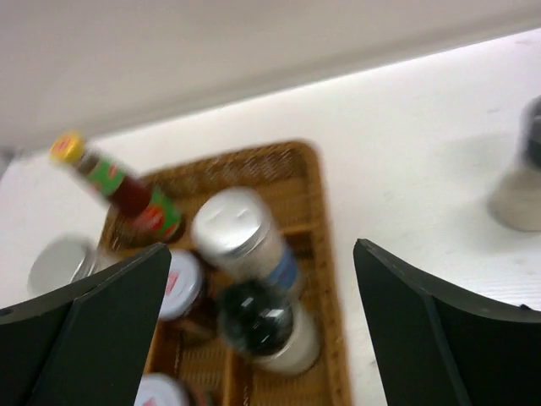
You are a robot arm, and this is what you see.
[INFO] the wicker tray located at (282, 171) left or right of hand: right
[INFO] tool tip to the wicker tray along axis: 239 mm
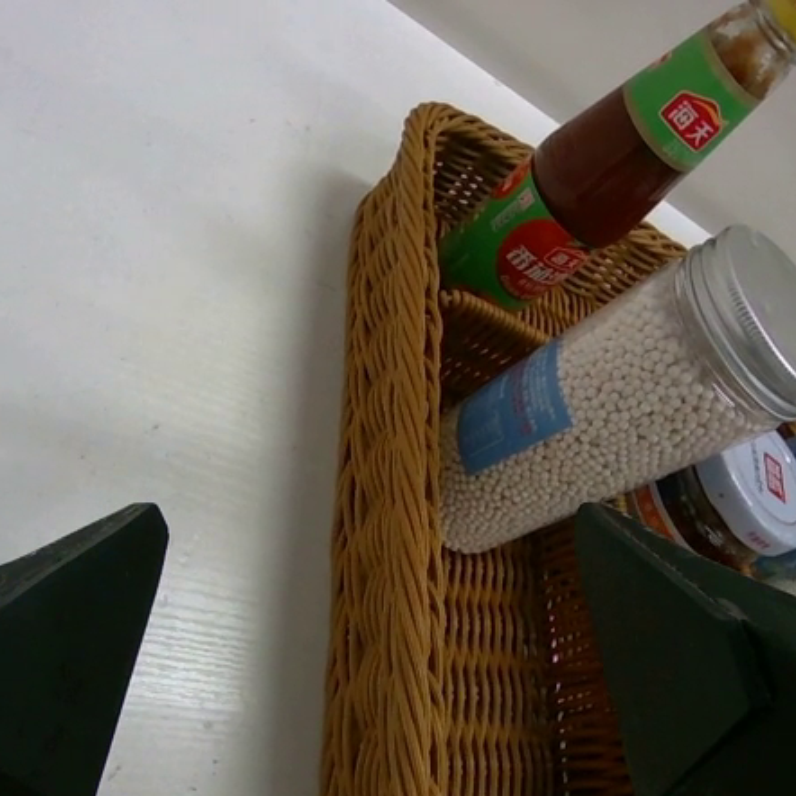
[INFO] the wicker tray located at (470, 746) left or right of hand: right
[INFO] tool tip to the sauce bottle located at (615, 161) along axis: 168 mm
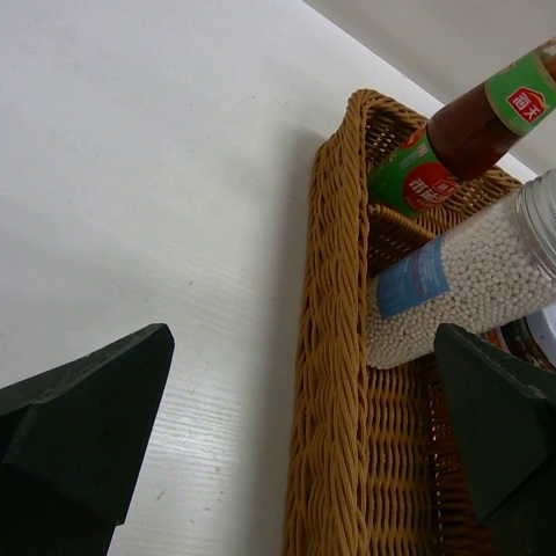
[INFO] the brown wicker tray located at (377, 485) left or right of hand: right
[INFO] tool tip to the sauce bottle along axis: 168 mm
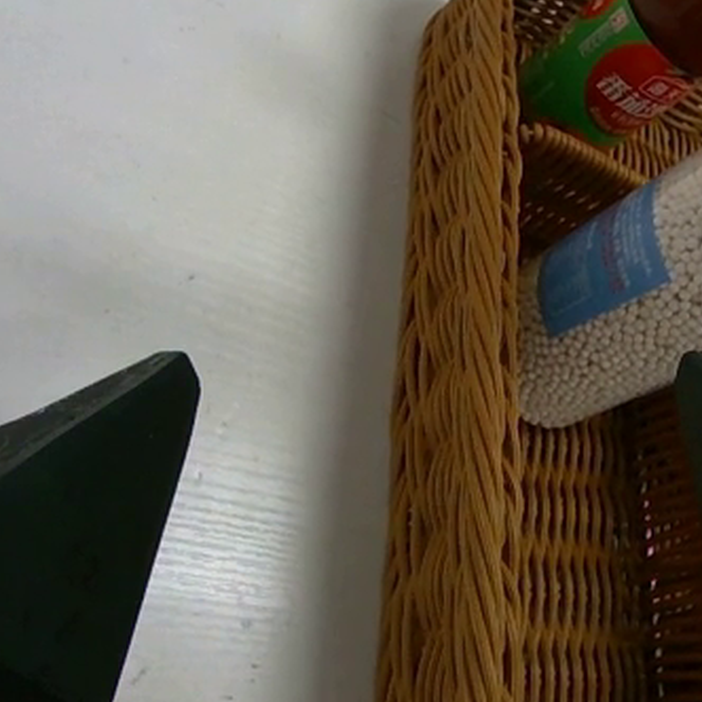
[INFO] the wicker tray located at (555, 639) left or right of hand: right
